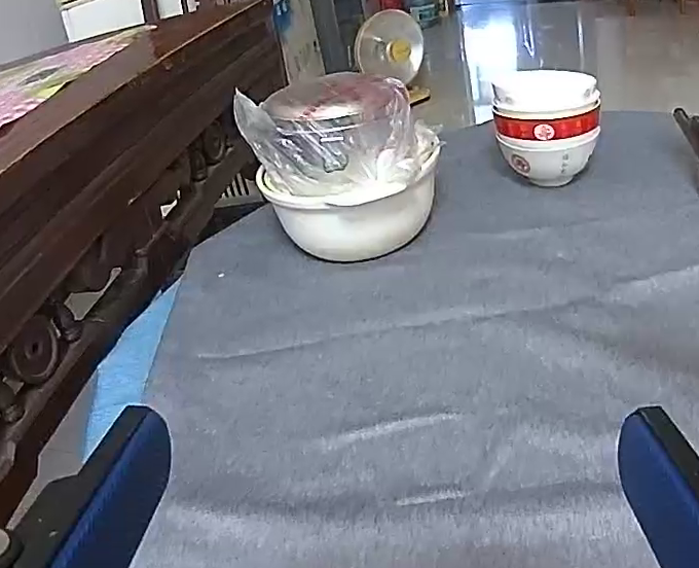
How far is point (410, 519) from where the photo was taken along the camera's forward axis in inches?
13.95

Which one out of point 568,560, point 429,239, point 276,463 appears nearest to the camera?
point 568,560

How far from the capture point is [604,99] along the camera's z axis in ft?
8.139

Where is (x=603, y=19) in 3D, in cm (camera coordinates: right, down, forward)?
(164.0, -170.8, 360.2)

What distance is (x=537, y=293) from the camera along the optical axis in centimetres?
50.6

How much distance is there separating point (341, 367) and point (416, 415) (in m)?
0.080

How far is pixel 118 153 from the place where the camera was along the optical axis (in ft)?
1.937

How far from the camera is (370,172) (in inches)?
21.26

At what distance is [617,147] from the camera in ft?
2.285

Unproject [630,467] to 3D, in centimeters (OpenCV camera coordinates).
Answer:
(5.0, 3.4, 10.3)

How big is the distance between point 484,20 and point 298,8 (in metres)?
2.014

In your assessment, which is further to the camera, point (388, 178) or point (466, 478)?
point (388, 178)

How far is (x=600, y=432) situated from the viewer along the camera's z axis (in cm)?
37.4

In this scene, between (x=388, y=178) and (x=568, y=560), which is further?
(x=388, y=178)

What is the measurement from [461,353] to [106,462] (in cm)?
39.1

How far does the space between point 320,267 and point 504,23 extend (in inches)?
147.09

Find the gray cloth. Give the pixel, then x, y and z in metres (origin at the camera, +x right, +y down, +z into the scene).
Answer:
(443,361), at (0.069, 0.058, 0.463)

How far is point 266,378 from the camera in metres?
0.484
